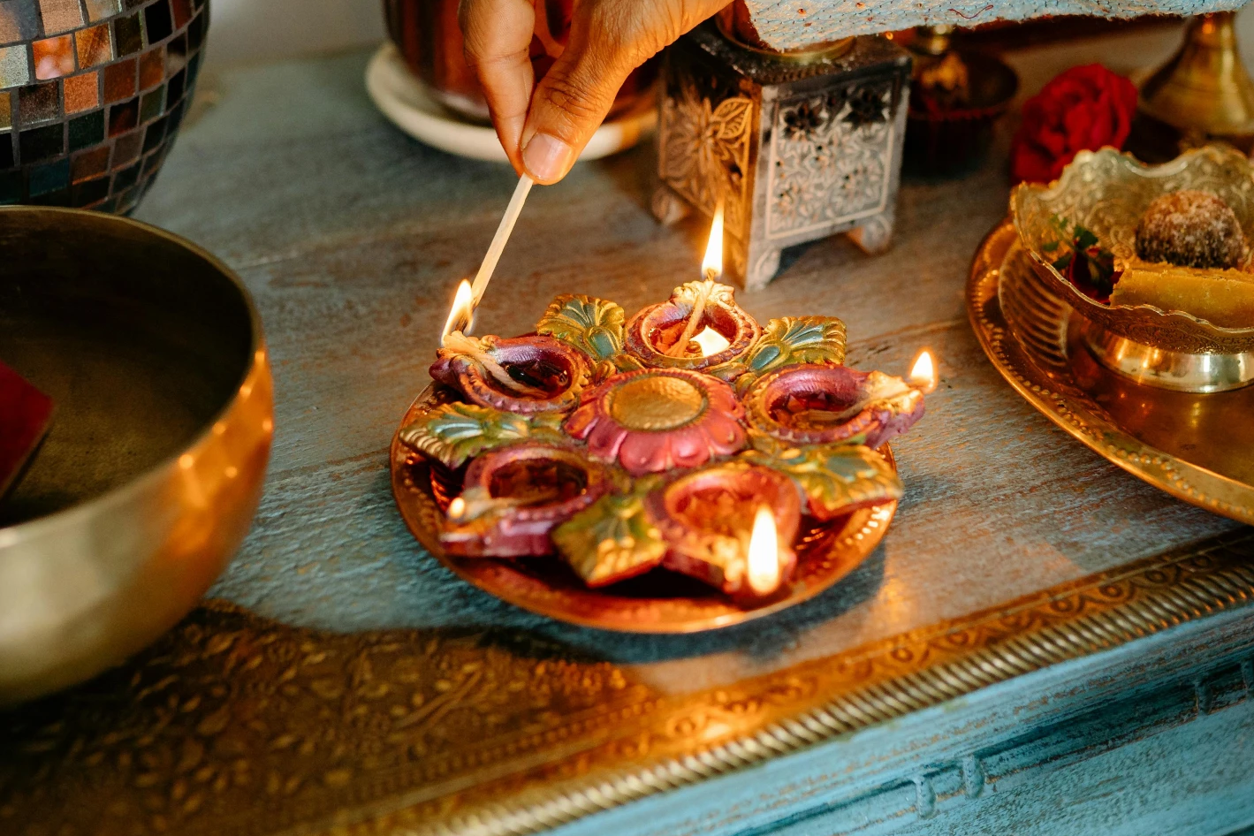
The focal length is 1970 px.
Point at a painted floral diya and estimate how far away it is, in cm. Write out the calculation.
Position in the image: (653, 461)
Edges: (391, 466), (885, 452)
Size in the image = √((885 − 391)² + (466 − 452)²) = 494 px
True size ≈ 17.5 cm
Distance from the camera = focal length × true size / size in the image = 1970 × 17.5 / 494 = 69.8 cm
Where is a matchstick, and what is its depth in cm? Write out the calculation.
Position in the image: (499, 246)
Edges: (470, 320), (528, 177)
Size in the image = √((528 − 470)² + (320 − 177)²) = 154 px
True size ≈ 6.2 cm
Distance from the camera = focal length × true size / size in the image = 1970 × 6.2 / 154 = 79.3 cm
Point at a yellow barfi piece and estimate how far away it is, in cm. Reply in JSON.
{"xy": [1204, 293], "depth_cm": 78.3}
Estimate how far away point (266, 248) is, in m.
0.886
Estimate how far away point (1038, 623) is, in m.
0.692
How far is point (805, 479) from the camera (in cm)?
68.7
